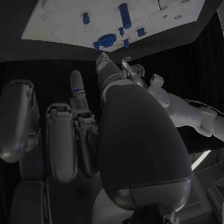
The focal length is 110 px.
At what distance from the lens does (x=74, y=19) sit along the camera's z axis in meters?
0.167

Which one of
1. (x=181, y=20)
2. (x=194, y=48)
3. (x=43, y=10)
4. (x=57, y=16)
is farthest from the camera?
(x=194, y=48)

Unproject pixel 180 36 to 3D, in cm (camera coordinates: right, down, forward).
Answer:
(36.1, -29.7, 44.9)

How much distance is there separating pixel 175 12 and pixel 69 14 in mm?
270

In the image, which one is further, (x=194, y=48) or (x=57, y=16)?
(x=194, y=48)

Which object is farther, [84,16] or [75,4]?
[84,16]

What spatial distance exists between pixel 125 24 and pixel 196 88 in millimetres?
1651

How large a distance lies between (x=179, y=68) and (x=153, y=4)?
58.06 inches

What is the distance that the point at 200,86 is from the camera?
1252mm

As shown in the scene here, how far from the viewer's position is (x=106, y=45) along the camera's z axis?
1.093 ft

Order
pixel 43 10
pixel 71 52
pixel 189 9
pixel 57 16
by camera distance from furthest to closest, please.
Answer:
pixel 71 52
pixel 189 9
pixel 57 16
pixel 43 10

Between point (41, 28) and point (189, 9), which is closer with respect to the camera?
point (41, 28)

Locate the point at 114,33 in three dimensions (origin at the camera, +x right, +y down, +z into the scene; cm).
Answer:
(1.0, -19.2, 30.2)

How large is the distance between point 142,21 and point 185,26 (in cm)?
24.4

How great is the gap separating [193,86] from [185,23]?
1386mm

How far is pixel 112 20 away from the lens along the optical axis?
0.711ft

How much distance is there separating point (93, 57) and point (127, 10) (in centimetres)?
36.1

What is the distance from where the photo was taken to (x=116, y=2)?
15.3 cm

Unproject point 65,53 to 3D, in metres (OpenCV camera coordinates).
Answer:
(-0.169, -0.171, 0.358)

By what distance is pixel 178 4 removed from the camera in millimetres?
184

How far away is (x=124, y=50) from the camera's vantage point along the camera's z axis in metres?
0.525

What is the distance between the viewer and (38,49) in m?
0.255

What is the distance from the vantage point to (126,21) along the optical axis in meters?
0.169
